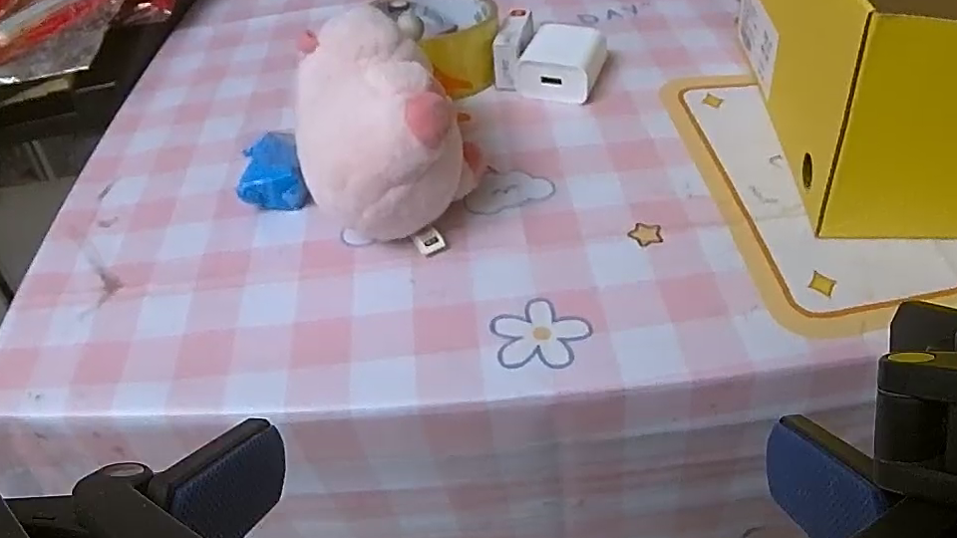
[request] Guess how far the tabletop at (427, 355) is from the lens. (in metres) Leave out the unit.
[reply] 0.29
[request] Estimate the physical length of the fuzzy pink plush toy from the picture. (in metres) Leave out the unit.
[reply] 0.11
